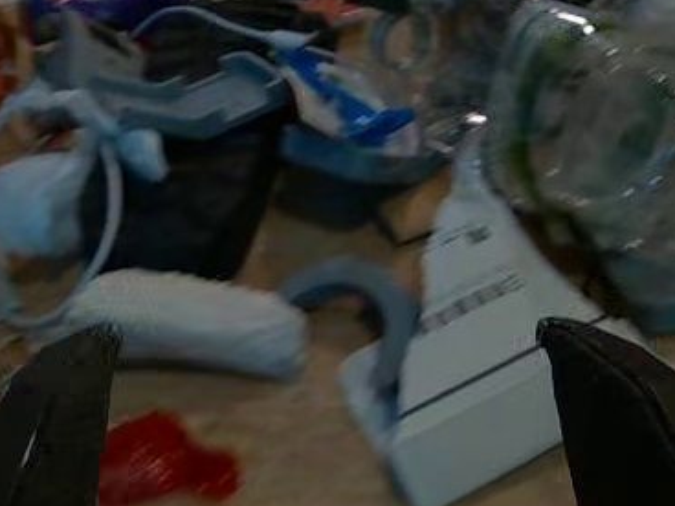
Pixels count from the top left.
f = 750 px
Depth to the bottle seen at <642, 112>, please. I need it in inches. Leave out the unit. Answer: 8.6
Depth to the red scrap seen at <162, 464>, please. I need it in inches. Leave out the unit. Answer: 8.5
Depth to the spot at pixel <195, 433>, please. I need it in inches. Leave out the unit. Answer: 8.9
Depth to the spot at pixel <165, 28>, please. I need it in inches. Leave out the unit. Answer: 14.3
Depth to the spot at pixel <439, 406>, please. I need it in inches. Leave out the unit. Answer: 7.8
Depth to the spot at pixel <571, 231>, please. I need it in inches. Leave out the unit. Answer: 9.3
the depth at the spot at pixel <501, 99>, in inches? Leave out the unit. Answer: 9.8
